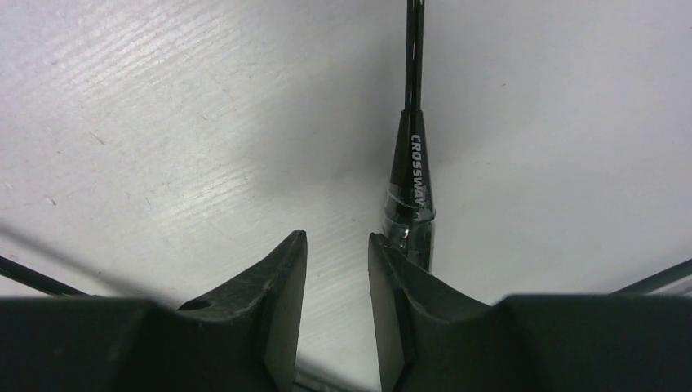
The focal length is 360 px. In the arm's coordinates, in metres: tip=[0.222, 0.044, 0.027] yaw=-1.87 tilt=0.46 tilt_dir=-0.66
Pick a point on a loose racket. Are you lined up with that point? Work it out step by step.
Loose racket: pixel (413, 175)
Going straight down, the gripper lands at: (325, 205)
Gap right in the picture ≈ 0.035 m
Gap up in the picture ≈ 0.022 m
Picture right, in the arm's axes = (cos(yaw), sin(yaw)) = (cos(-1.87), sin(-1.87)) = (-0.295, -0.956)
Picture up, in the arm's axes = (-sin(yaw), cos(yaw)) = (0.956, -0.295)
Move = gap right × picture right + gap up × picture up = 0.035 × (-0.295, -0.956) + 0.022 × (0.956, -0.295) = (0.011, -0.040) m
Goal = tip + move = (0.222, 0.044) + (0.011, -0.040) = (0.233, 0.004) m
Length of the move = √(0.011² + (-0.040)²) = 0.041 m
Lined up (within 0.02 m)? 0.041 ≥ 0.02, so no
